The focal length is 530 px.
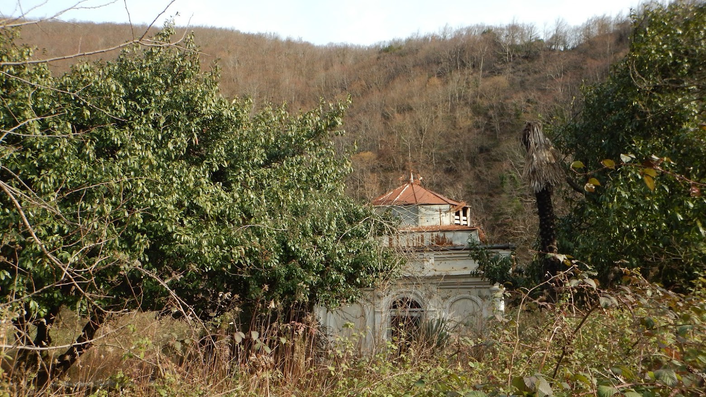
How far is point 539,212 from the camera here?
11.9 m

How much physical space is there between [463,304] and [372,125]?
29.6 meters

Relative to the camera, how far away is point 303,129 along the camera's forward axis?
1106 cm

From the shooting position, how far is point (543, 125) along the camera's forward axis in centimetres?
1325

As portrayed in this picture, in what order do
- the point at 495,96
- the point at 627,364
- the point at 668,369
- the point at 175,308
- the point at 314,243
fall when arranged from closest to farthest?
the point at 668,369 → the point at 627,364 → the point at 175,308 → the point at 314,243 → the point at 495,96

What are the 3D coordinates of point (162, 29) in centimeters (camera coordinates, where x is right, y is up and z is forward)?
(-355, 315, 982)

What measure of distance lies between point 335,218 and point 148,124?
377 centimetres

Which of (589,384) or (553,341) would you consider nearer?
(589,384)

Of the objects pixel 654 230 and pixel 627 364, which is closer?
pixel 627 364

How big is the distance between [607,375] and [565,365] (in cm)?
100

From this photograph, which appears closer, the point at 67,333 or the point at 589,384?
the point at 589,384

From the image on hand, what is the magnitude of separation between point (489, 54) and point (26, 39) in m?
54.4

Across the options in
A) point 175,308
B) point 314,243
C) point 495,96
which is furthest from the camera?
point 495,96

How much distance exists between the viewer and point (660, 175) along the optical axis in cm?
850

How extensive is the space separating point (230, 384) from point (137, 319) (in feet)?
6.65

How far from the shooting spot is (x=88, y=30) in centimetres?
447

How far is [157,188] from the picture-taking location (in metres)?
8.34

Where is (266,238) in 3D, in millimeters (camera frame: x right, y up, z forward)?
(-1522, -703, 9250)

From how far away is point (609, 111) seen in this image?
11.3 meters

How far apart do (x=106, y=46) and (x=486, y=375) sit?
3.87 m

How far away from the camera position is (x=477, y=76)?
2074 inches

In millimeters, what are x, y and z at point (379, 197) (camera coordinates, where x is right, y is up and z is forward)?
(858, 37, 17078)

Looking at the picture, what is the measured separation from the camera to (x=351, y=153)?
12.0 m
